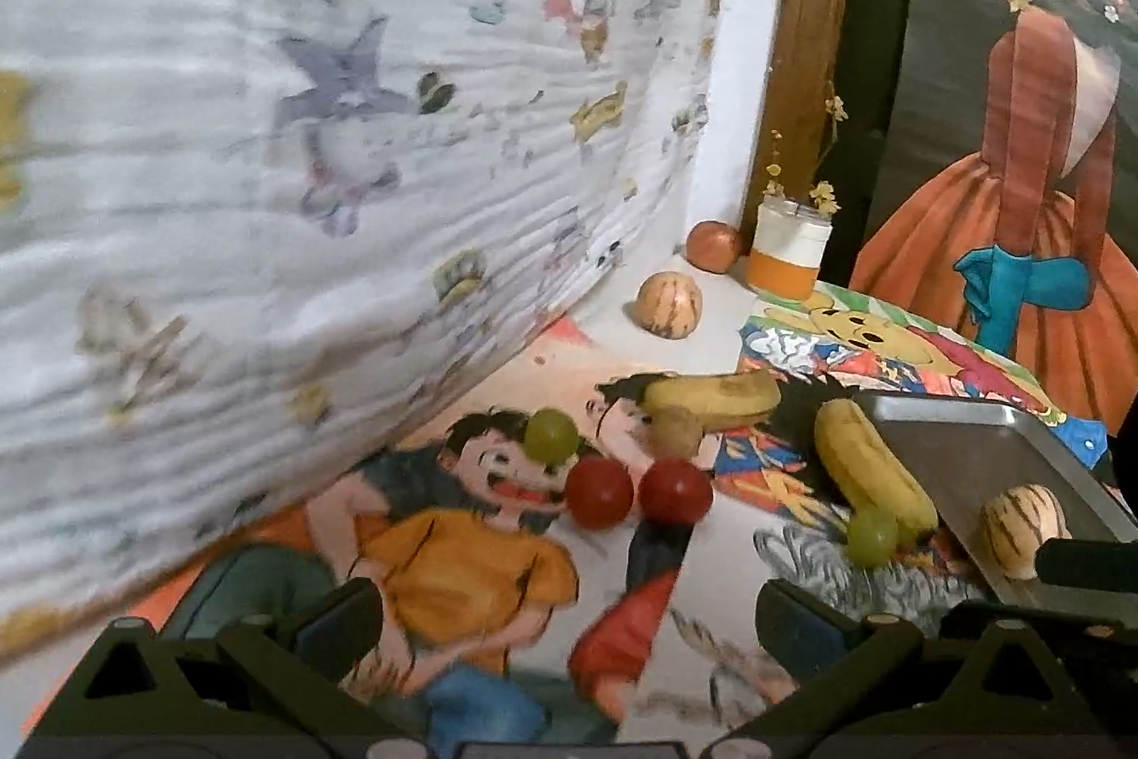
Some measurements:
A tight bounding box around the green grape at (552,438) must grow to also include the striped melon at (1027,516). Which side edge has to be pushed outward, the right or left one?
Right
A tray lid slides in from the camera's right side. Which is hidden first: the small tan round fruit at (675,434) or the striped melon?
The striped melon
